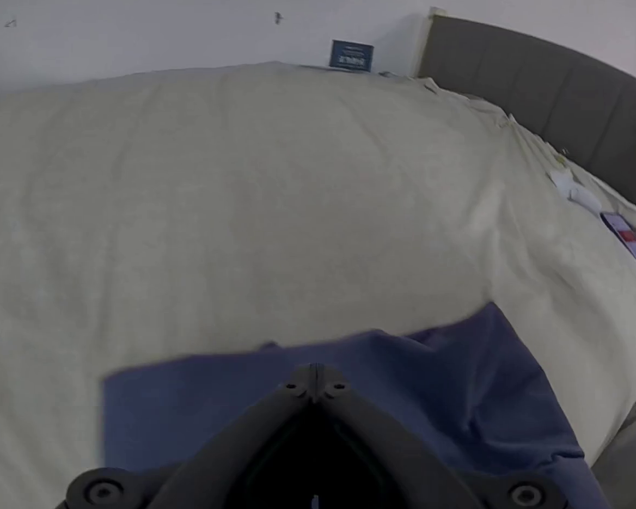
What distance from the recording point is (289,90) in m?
0.629

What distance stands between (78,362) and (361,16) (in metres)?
1.281

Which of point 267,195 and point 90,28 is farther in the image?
point 90,28

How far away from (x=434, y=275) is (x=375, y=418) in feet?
0.701

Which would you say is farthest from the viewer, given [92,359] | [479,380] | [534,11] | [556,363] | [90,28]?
[534,11]

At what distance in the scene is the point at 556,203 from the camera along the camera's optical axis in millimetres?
425

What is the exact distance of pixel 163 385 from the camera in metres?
0.157

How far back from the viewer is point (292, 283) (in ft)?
0.780

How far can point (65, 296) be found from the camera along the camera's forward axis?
0.183 metres

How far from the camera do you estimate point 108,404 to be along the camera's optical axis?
0.464ft

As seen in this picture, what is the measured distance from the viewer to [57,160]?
0.994 feet

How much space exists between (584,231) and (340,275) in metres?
0.445

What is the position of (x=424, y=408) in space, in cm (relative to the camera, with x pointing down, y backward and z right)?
(9.9, -17.5, 6.8)

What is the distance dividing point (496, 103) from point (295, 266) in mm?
874

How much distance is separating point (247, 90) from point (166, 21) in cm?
54.2

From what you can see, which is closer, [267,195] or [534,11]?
[267,195]

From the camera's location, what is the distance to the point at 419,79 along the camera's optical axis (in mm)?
958

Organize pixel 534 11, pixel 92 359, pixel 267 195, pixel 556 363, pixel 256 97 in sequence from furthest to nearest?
pixel 534 11 > pixel 256 97 > pixel 267 195 > pixel 556 363 > pixel 92 359

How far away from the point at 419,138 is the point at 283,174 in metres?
0.294

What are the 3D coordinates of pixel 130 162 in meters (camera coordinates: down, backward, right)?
(-0.109, -0.321, -0.230)

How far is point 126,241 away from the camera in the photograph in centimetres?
23.5

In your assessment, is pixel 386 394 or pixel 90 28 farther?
pixel 90 28

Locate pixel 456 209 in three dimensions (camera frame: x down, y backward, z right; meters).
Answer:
(-0.054, -0.357, 0.172)
